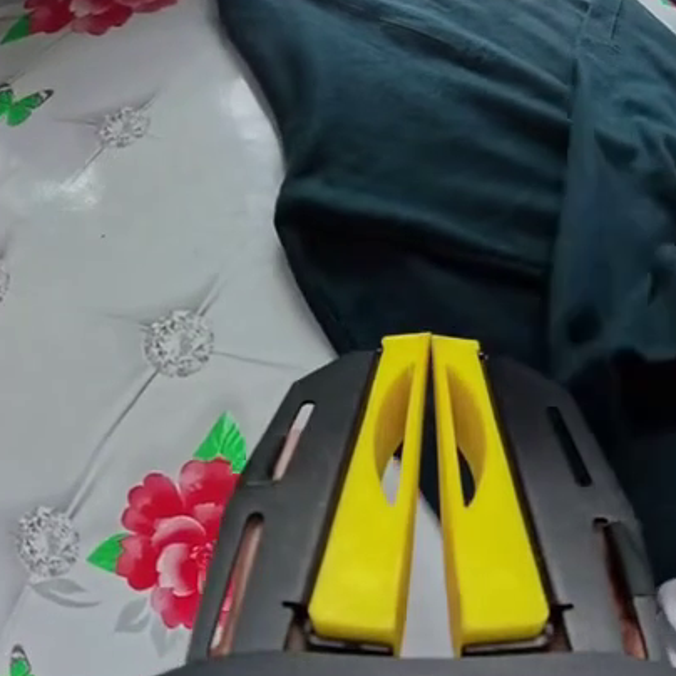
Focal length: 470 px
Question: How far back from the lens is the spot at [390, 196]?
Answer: Estimated at 257 mm.

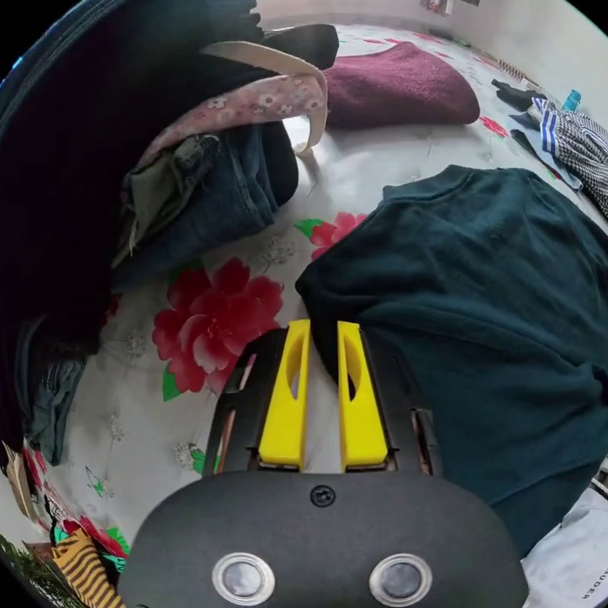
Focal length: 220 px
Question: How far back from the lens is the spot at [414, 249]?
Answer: Estimated at 205 mm.

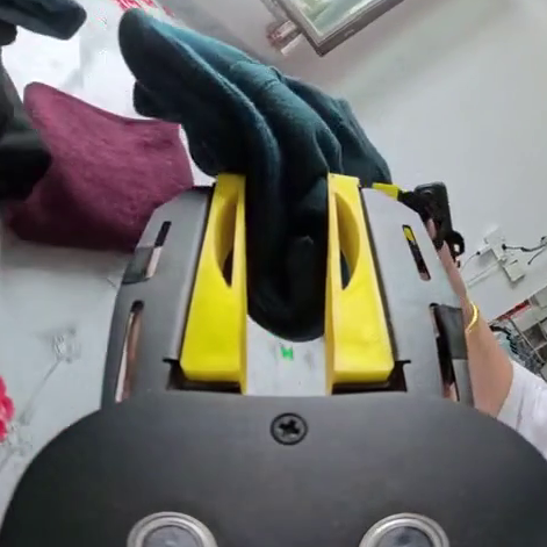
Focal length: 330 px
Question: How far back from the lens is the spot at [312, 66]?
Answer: Estimated at 1867 mm.

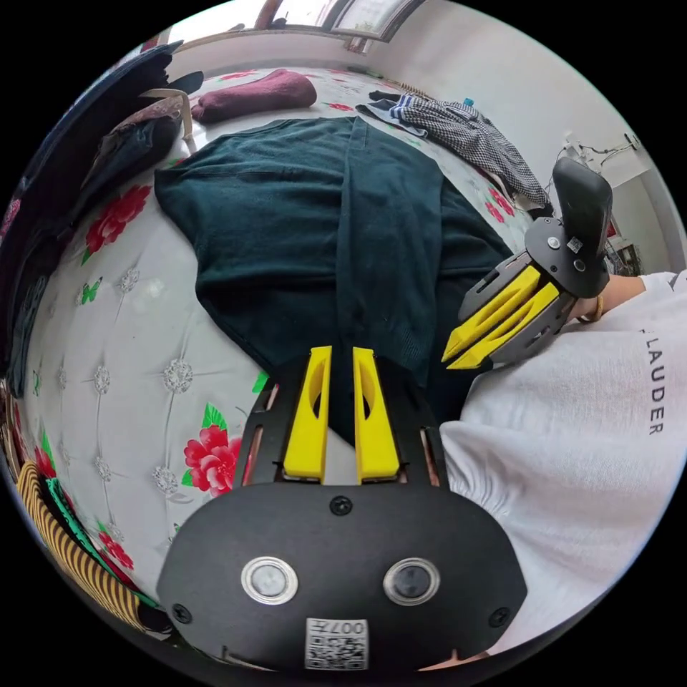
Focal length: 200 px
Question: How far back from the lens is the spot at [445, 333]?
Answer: Estimated at 245 mm.

